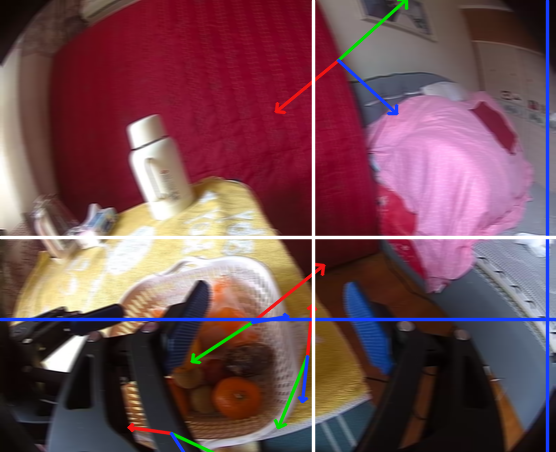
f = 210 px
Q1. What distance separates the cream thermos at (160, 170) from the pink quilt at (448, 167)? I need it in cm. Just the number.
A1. 97.8

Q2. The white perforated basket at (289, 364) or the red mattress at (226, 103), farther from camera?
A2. red mattress

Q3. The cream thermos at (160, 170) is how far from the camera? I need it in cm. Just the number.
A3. 41.3

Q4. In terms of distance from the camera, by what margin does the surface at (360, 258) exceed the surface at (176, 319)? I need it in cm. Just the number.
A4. 112.8

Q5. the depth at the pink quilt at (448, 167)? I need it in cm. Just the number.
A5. 61.9

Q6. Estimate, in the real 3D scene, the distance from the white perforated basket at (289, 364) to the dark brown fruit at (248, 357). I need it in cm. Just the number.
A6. 4.8

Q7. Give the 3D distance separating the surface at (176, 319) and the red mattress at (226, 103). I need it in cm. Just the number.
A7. 101.4

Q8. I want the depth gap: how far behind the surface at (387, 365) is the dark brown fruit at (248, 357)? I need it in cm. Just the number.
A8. 8.9

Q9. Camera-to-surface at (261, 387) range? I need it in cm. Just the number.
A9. 15.3

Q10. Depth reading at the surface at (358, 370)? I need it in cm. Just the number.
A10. 15.8

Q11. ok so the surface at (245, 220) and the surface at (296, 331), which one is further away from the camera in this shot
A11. surface at (245, 220)

